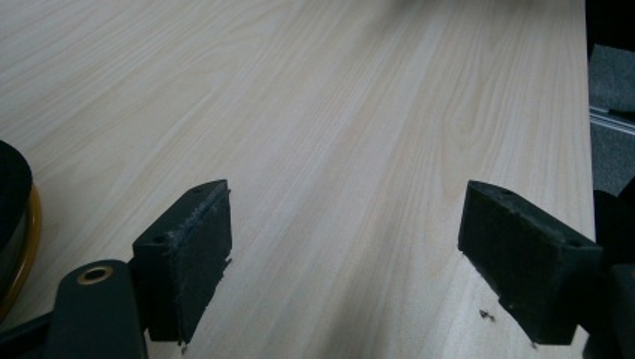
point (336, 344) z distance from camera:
5in
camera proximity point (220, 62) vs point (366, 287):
point (366, 287)
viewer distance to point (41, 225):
6in
